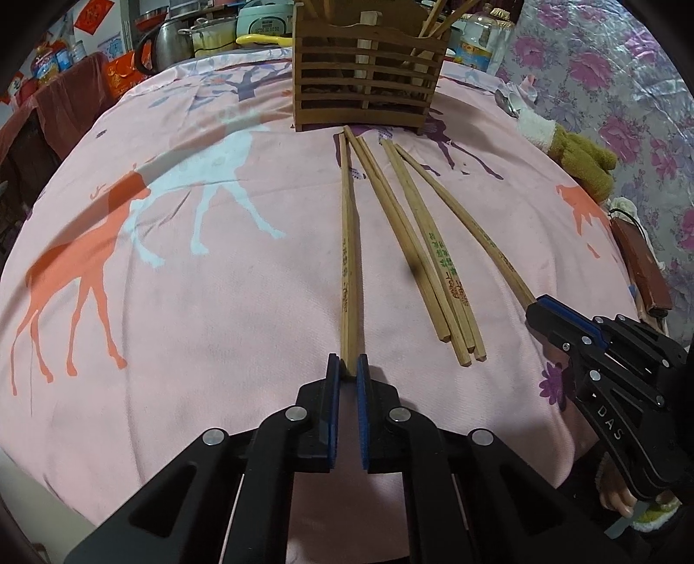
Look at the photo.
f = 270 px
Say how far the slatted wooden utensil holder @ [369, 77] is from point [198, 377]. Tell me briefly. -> Around 276 millimeters.
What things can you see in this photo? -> There are chopsticks, a slatted wooden holder, a pink cloth with animal prints, two black grippers, a kettle and a flowery curtain or wall covering.
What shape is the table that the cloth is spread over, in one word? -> round
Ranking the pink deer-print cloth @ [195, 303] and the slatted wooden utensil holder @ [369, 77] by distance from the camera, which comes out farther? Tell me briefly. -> It would be the slatted wooden utensil holder.
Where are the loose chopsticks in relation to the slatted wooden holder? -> in front of it, on the cloth
